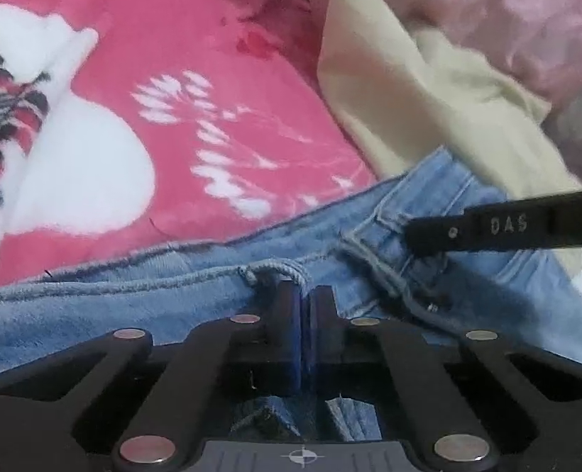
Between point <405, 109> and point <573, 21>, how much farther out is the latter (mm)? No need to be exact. 78 mm
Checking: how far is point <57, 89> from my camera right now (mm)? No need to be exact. 204 mm
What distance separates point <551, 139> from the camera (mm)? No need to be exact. 528 mm
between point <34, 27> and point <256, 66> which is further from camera point <256, 66>
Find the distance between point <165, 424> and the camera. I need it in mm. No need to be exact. 71 mm
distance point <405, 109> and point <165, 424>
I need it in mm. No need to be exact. 334 mm
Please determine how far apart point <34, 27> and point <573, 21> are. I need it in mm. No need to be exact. 478 mm
